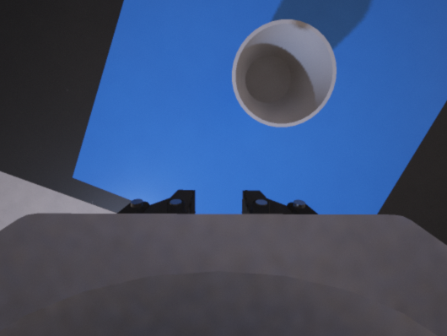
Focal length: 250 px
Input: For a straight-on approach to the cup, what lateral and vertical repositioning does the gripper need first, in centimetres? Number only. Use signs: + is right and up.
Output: 7.5, 6.8
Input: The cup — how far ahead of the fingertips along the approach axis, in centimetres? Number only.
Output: 19.0
